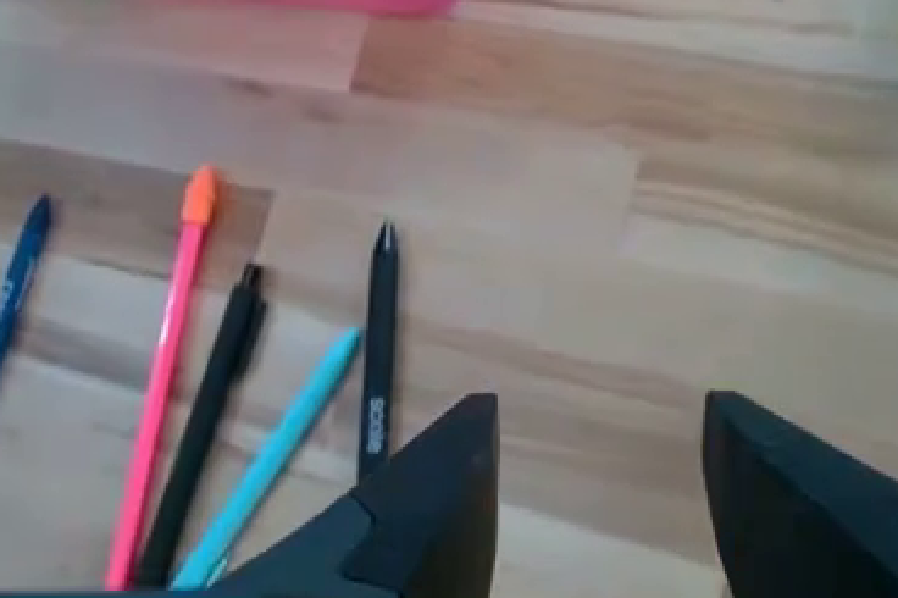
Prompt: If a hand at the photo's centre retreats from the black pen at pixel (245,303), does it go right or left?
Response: Right

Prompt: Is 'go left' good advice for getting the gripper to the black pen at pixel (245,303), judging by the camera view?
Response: Yes

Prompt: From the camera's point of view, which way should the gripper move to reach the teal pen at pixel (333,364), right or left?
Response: Left

